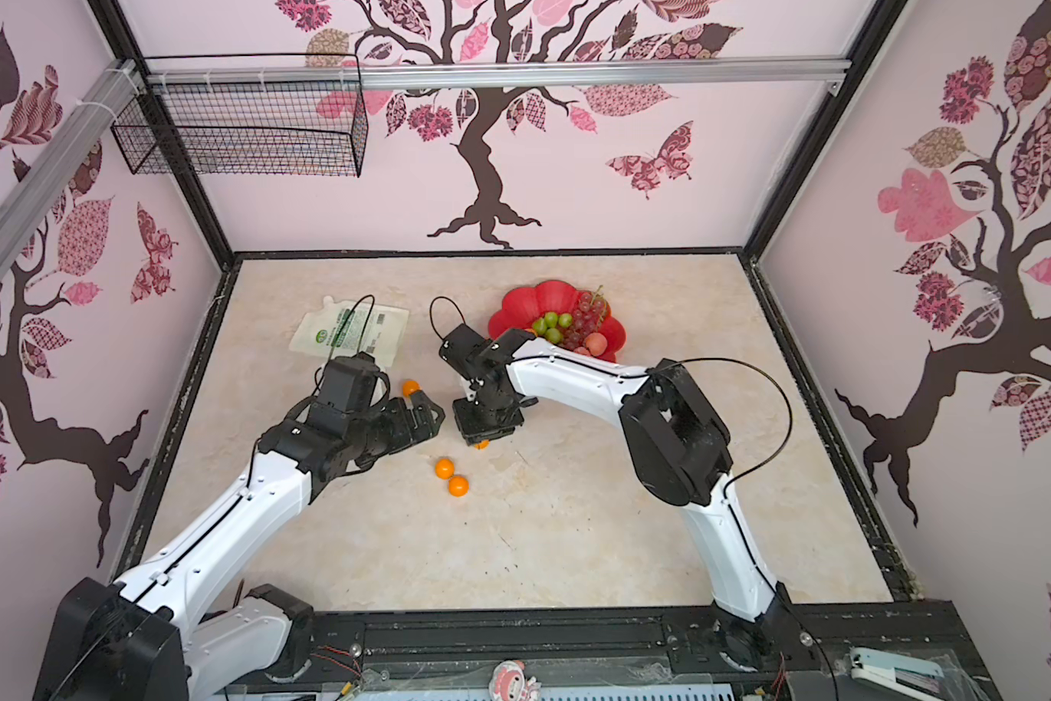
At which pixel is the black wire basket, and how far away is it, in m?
(228, 129), 1.221 m
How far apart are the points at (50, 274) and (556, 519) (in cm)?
80.9
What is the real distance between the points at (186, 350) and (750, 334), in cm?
112.8
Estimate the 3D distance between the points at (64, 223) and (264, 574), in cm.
57.8
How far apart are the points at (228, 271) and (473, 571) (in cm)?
83.9
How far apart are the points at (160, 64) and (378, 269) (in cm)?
53.5
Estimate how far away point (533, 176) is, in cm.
114.6
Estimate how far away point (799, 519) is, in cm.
87.7
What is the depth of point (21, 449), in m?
0.705
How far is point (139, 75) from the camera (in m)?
0.902
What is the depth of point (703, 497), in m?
0.572
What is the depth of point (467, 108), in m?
1.018
